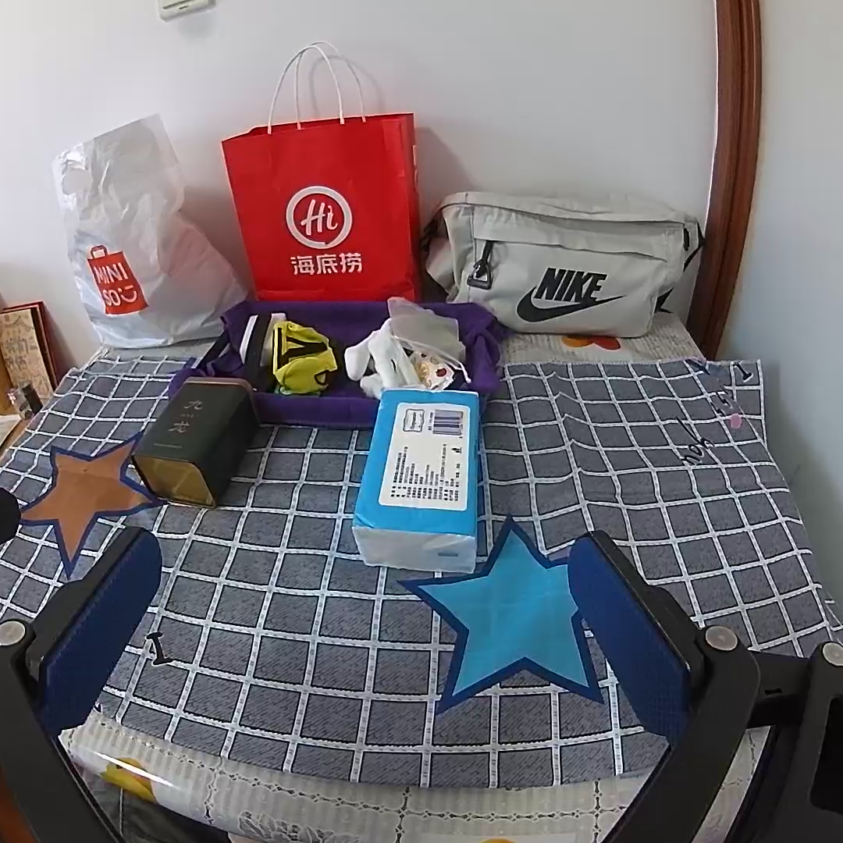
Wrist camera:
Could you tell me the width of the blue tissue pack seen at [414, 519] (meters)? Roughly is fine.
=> 0.09 meters.
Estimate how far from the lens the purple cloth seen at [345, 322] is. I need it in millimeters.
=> 644 millimeters.
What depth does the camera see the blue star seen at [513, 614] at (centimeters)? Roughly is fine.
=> 31 centimeters.
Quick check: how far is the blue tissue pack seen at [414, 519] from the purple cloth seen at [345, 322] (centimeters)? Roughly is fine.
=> 37 centimeters.
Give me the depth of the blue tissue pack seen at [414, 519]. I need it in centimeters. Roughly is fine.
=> 33 centimeters.
